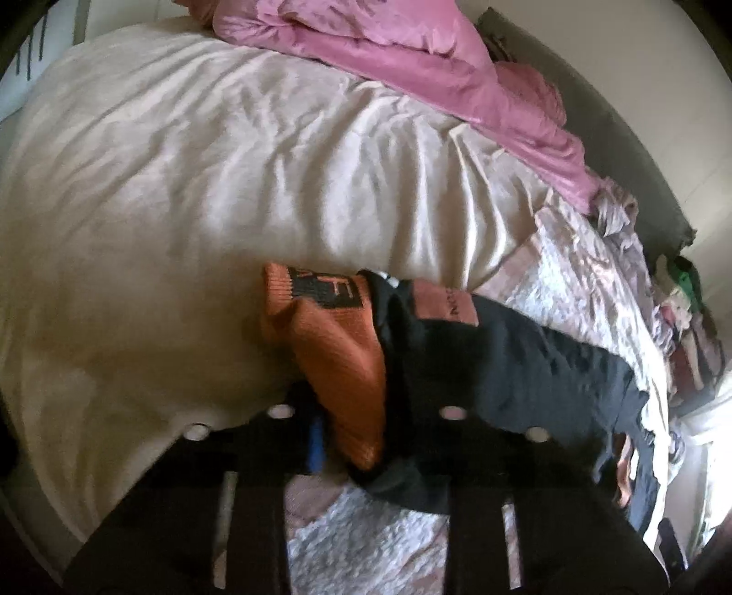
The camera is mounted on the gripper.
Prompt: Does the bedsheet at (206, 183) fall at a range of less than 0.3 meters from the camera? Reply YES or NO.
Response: YES

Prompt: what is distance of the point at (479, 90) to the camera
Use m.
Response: 0.466 meters

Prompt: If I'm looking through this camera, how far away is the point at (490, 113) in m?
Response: 0.493 meters

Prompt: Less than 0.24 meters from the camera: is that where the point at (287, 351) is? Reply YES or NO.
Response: YES

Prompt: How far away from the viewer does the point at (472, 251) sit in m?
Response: 0.210 meters

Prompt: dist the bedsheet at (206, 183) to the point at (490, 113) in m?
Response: 0.616 meters

